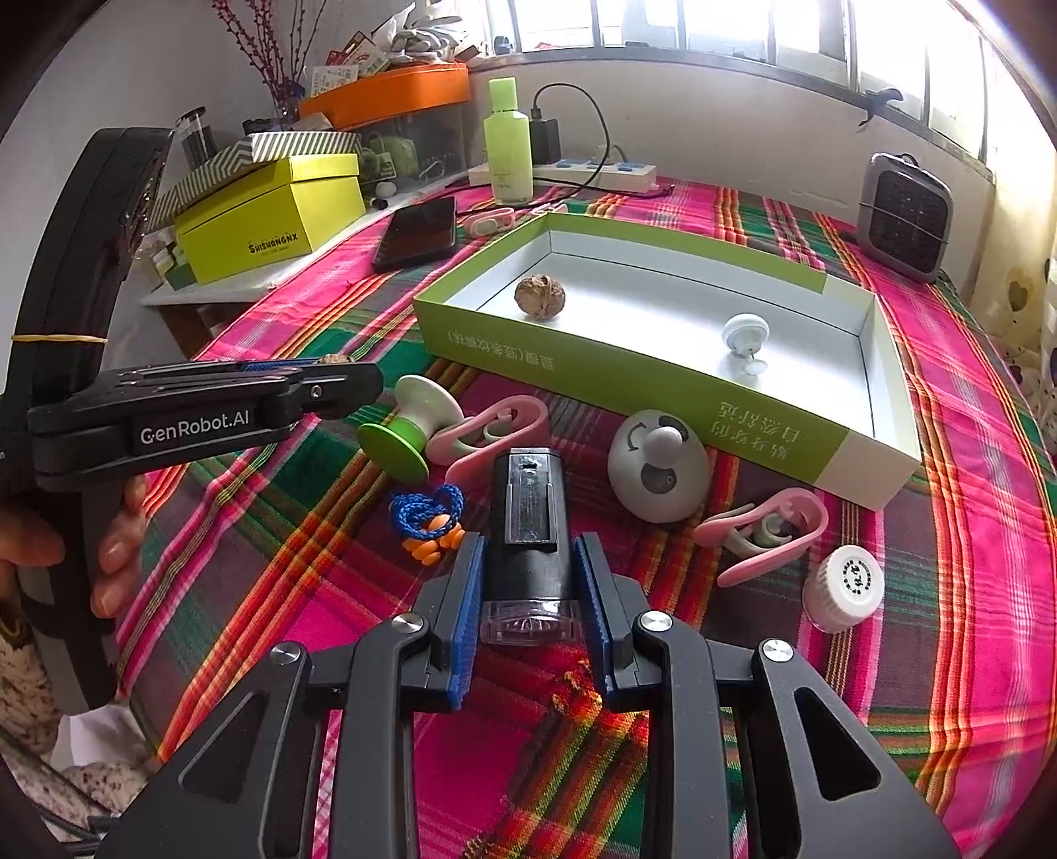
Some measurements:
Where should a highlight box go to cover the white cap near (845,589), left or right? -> Right.
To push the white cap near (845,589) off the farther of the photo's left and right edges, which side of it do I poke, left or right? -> Right.
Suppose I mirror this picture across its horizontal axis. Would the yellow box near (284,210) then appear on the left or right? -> Left.
